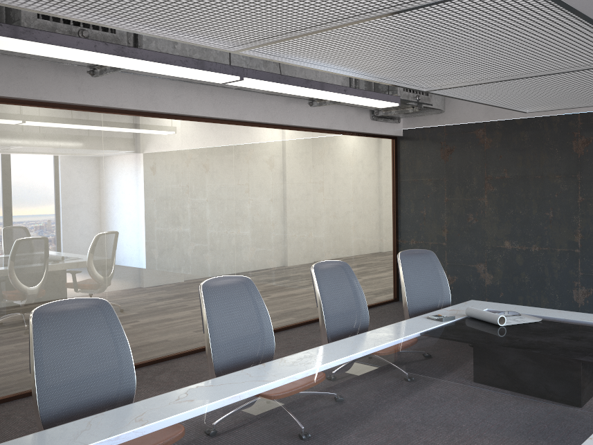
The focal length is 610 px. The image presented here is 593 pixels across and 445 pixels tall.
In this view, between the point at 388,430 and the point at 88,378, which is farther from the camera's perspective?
the point at 88,378

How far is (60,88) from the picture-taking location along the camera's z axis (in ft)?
16.9

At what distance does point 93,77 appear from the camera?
5378 millimetres

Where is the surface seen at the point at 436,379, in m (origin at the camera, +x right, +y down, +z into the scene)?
(0.68, 0.76, 2.95)

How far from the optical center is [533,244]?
768cm

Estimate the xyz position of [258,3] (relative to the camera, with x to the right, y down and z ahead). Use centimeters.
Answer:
(-13, -76, 211)

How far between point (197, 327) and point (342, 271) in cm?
260

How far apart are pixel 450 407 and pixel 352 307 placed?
174cm

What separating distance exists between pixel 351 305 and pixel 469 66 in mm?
1832

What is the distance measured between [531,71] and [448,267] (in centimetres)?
539

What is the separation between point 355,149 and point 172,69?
184 inches

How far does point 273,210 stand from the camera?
283 inches

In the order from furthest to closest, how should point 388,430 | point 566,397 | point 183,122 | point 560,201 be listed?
point 560,201 > point 183,122 > point 566,397 > point 388,430

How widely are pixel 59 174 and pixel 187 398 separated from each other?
3212mm

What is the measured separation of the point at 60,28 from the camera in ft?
12.4

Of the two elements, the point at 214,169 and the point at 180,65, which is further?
the point at 214,169

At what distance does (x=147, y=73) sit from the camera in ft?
17.0

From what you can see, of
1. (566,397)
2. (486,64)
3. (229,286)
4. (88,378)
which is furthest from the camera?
(229,286)

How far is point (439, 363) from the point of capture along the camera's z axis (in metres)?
3.22

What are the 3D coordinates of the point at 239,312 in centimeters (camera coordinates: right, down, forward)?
(-33, 52, 357)

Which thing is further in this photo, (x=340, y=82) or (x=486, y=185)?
(x=486, y=185)

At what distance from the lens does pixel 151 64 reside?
12.4ft

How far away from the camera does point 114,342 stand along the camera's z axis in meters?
2.98
